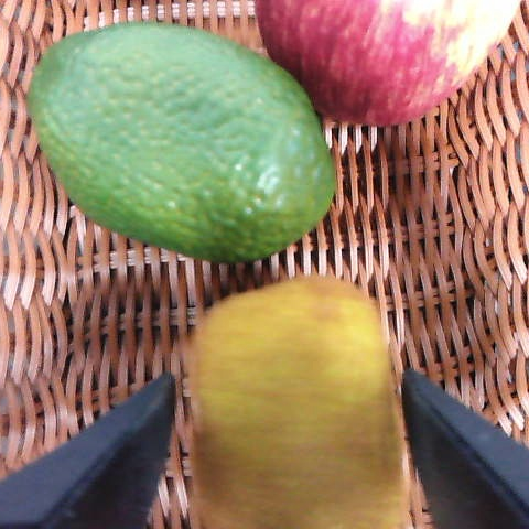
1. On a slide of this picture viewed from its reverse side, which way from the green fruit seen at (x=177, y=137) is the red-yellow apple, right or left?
Left.
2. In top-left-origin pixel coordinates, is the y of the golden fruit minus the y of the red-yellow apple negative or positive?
Positive.
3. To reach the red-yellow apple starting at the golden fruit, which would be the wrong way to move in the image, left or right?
Left.
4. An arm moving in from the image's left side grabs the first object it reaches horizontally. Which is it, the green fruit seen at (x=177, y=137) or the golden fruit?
The green fruit.
